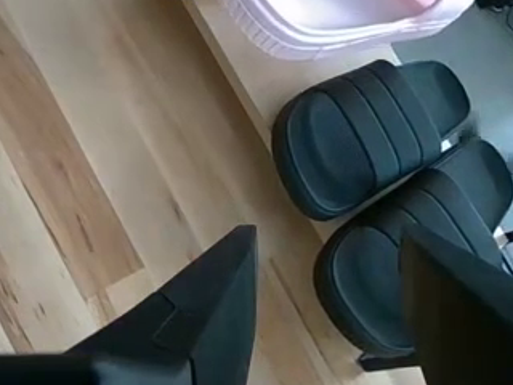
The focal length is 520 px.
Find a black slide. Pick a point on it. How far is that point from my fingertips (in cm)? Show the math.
Where the fingertips would meet: pixel (336, 245), depth ≈ 10.9 cm
Black slide: pixel (363, 129), depth ≈ 37.0 cm
Forward = object depth - fingertip depth = 37.0 - 10.9 = 26.1 cm
Right of the fingertips ≈ 4.4 cm
Down from the fingertips ≈ -3.8 cm
Total distance = √(forward² + right² + down²) = √(26.1² + 4.4² + (-3.8)²) = 26.7 cm
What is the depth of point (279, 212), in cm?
42.3
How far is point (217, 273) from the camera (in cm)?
8.0
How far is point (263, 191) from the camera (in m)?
0.42
